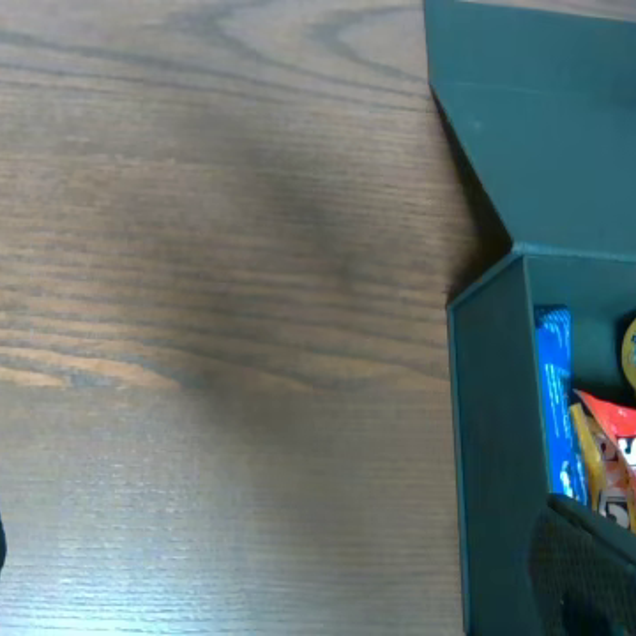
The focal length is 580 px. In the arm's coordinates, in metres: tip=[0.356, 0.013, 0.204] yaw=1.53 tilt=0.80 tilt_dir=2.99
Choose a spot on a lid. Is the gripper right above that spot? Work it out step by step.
Lid: pixel (619, 177)
Going straight down, the gripper lands at: (211, 521)
Offset right in the picture ≈ 0.226 m
Offset up in the picture ≈ 0.188 m
Picture right, in the arm's axes = (cos(yaw), sin(yaw)) = (cos(1.53), sin(1.53)) = (0.041, 0.999)
Picture up, in the arm's axes = (-sin(yaw), cos(yaw)) = (-0.999, 0.041)
Move = offset right * picture right + offset up * picture up = 0.226 * (0.041, 0.999) + 0.188 * (-0.999, 0.041) = (-0.179, 0.233) m
Target = tip + move = (0.356, 0.013) + (-0.179, 0.233) = (0.177, 0.246) m
Length of the move = sqrt((-0.179)^2 + 0.233^2) = 0.294 m
Lined up (within 0.02 m)? 0.294 >= 0.02, so no
